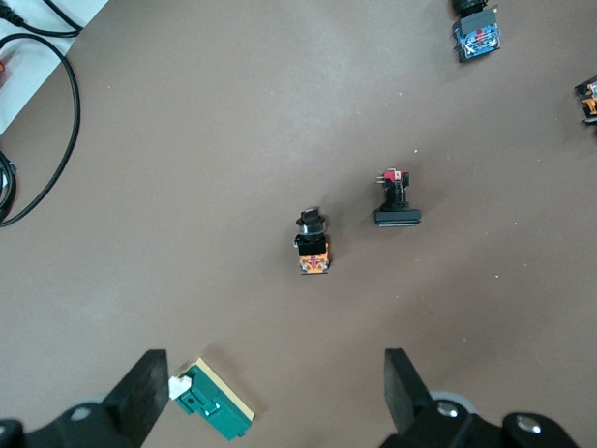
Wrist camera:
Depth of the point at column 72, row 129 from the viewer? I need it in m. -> I'd estimate 0.475 m.
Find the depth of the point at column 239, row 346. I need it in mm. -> Close to 524 mm.
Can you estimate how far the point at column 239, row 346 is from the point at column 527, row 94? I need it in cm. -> Straight line: 47.1 cm.
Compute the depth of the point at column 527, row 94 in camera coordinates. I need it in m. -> Depth: 0.398 m.
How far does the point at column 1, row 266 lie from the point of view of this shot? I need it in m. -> It's roughly 0.544 m from the lens.
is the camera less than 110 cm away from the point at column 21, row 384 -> yes
